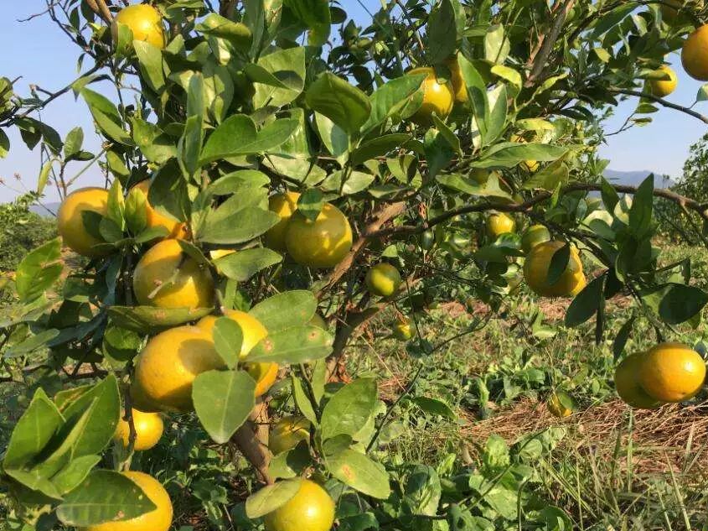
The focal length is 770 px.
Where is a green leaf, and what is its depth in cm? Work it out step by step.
Position in the image: (152, 317)
Endpoints: (109, 318), (211, 312)
Apparent size = √((211 − 109)² + (318 − 312)²) = 102 px
Physical size ≈ 7.4 cm
Depth = focal length × physical size / apparent size = 770 × 7.4 / 102 = 55.9 cm
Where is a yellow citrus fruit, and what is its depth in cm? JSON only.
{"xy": [132, 528], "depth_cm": 56.3}
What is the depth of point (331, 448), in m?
0.648
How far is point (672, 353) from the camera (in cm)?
69.9
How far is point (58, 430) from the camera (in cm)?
51.9
